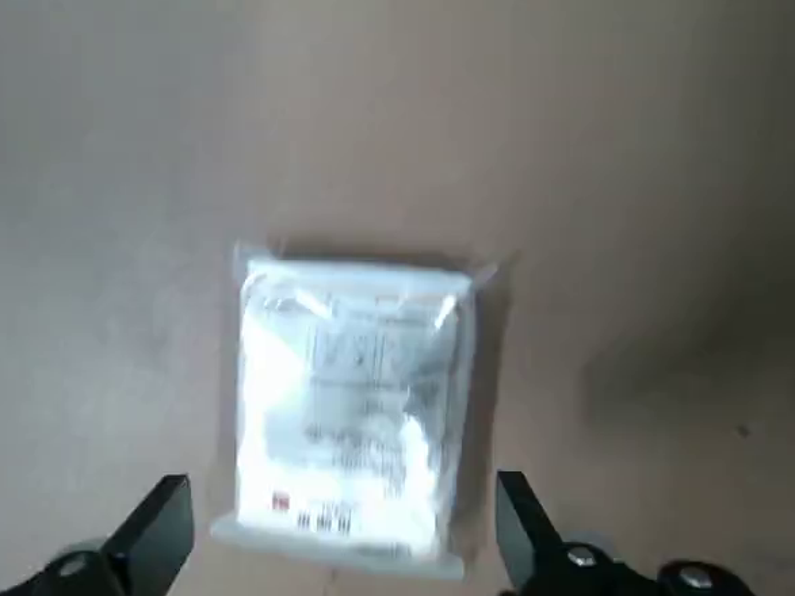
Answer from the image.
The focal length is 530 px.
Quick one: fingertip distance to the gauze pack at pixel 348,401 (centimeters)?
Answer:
2.5 centimetres
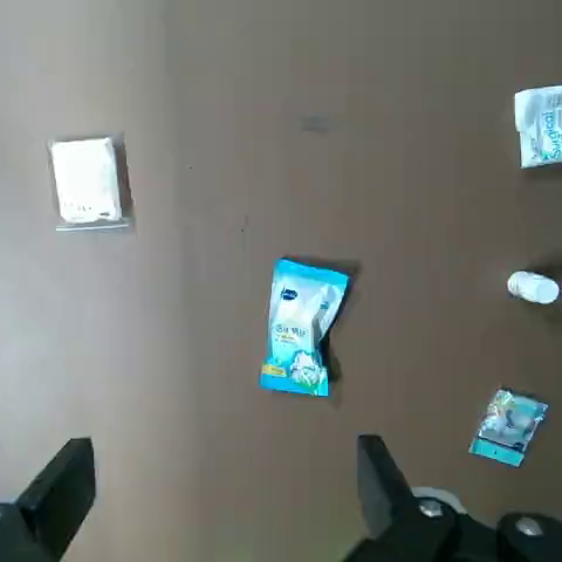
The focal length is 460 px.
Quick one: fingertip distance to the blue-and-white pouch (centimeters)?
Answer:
43.9 centimetres
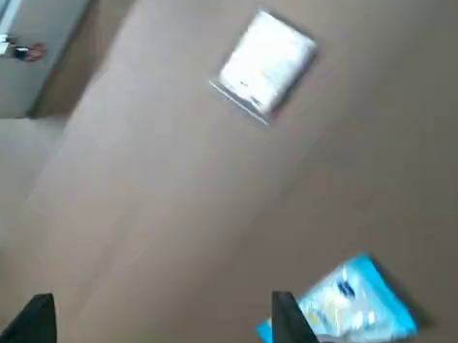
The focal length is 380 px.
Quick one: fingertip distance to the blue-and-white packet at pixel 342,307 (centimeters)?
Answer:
37.6 centimetres
